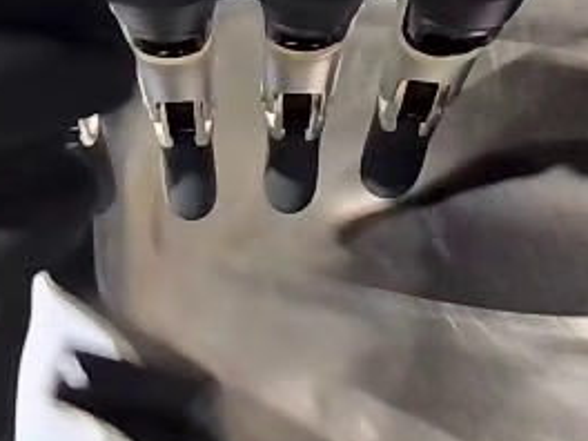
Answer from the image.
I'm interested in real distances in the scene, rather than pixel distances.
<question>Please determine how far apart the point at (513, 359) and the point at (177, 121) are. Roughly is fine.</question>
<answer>99 mm.</answer>
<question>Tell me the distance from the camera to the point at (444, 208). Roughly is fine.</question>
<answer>193 mm.</answer>
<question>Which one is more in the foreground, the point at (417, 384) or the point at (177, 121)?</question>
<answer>The point at (177, 121).</answer>
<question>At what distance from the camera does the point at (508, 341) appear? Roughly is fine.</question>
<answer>175 mm.</answer>
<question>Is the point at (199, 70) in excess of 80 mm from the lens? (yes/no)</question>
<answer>Yes.</answer>
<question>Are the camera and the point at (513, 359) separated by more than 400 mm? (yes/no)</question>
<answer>No.</answer>
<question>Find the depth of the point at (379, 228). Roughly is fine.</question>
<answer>210 mm.</answer>
